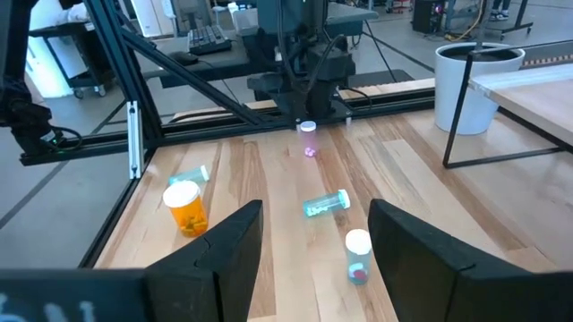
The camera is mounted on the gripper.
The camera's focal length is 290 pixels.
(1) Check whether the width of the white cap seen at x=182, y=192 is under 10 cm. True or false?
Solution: true
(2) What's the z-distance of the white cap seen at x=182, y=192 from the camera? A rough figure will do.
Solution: It's 15 in away.
